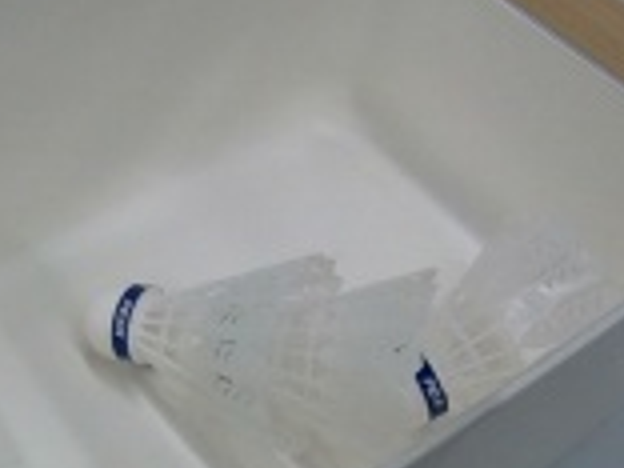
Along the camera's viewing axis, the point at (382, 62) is 34.4 cm out.
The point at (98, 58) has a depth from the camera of 27.7 cm.
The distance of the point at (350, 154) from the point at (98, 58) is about 12.0 cm.
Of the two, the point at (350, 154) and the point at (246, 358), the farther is the point at (350, 154).
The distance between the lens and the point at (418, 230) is 33.7 cm.
